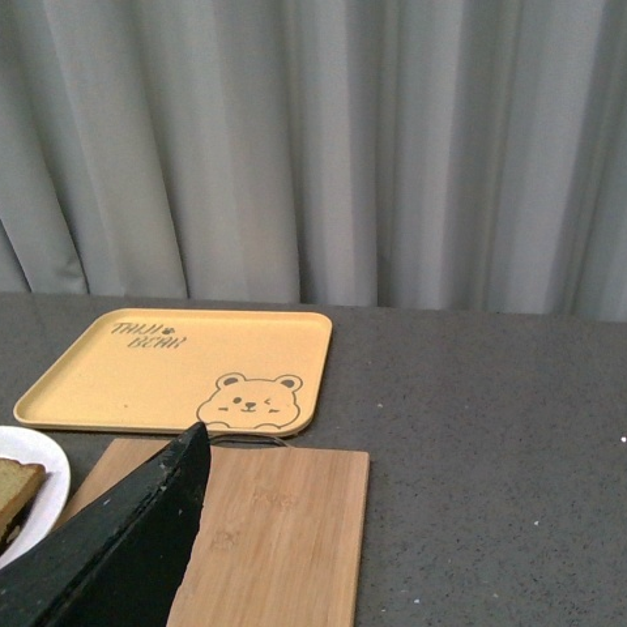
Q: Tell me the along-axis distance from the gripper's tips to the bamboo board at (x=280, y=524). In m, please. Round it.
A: Around 0.19 meters
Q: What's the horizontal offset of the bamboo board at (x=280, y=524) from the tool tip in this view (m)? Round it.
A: Left by 0.08 meters
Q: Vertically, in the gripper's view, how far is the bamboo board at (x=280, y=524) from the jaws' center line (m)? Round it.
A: Down by 0.27 meters
